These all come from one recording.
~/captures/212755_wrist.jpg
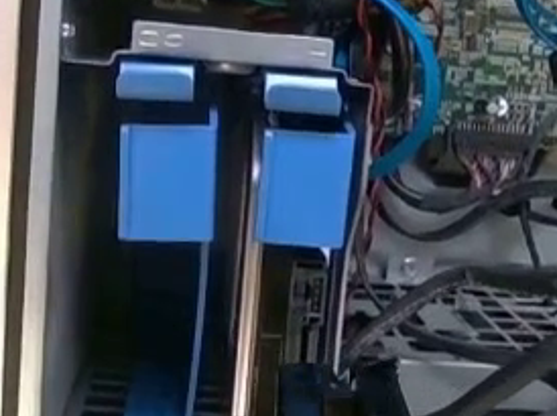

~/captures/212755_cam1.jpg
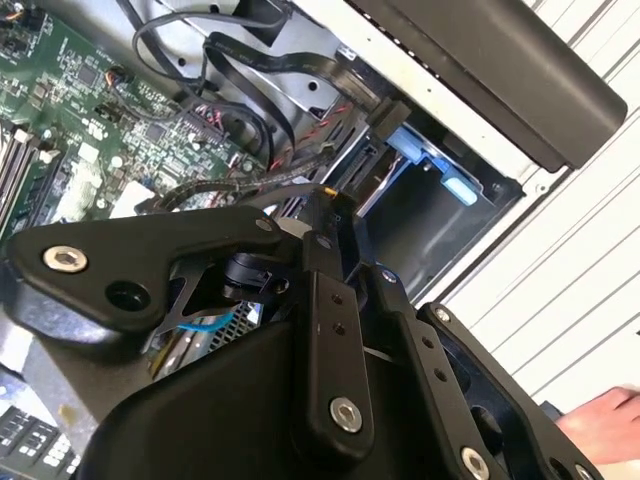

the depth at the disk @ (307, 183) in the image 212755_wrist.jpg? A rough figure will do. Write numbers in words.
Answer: one hundred eighty-one millimetres
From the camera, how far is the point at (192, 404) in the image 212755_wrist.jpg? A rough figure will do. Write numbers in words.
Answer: two hundred thirty millimetres
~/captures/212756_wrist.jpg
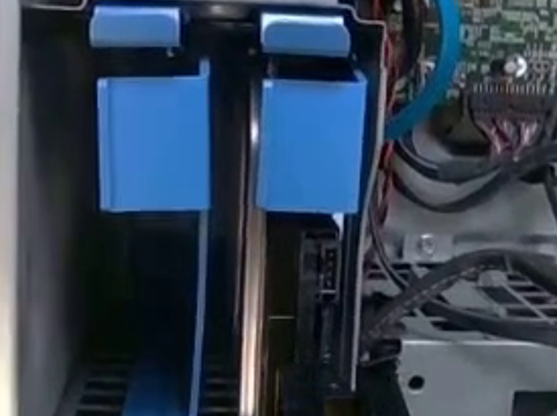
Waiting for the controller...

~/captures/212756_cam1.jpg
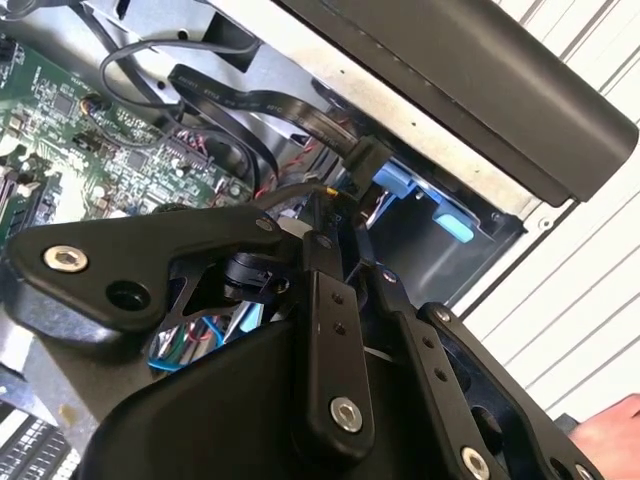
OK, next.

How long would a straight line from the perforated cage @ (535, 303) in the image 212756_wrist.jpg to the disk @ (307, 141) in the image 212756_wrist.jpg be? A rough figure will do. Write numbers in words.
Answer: one hundred forty-one millimetres
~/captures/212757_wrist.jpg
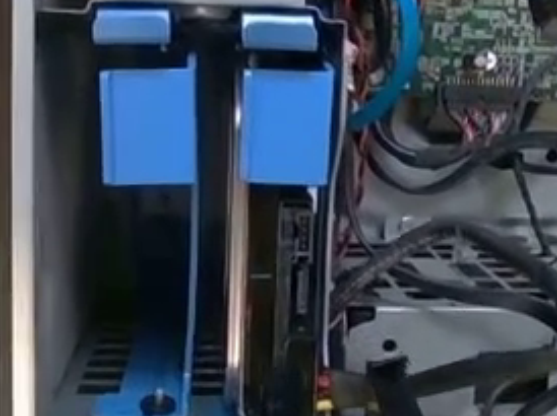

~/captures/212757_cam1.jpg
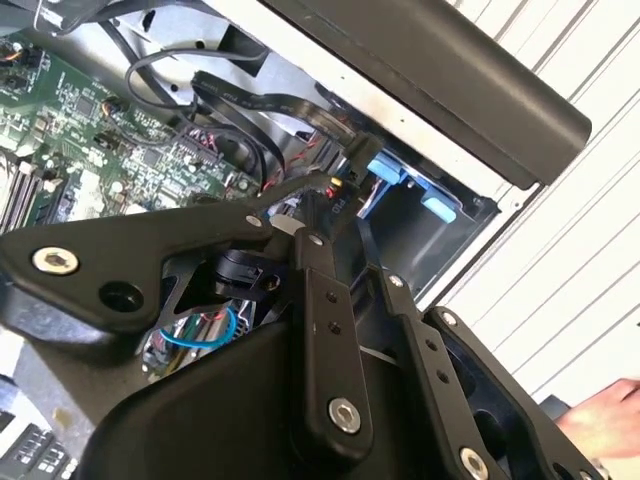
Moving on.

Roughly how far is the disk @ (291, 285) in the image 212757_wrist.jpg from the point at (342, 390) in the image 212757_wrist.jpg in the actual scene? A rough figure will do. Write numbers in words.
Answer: twenty-seven millimetres
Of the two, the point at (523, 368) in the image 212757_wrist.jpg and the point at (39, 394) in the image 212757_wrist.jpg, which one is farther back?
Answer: the point at (523, 368) in the image 212757_wrist.jpg
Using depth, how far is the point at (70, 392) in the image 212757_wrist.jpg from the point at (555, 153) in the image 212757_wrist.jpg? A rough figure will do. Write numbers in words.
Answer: two hundred twenty-three millimetres
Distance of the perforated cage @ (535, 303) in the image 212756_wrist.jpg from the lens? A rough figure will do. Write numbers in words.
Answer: two hundred sixty-six millimetres
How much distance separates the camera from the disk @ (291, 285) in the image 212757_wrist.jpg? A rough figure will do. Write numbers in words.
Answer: one hundred ninety-five millimetres
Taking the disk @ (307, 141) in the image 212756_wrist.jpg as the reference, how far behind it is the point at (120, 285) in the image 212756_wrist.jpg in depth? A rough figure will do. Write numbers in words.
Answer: one hundred forty-four millimetres
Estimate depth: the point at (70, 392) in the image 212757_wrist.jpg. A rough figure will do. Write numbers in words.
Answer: two hundred thirty-six millimetres
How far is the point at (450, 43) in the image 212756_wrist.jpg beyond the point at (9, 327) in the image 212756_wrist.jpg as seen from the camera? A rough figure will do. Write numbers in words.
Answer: forty-three millimetres
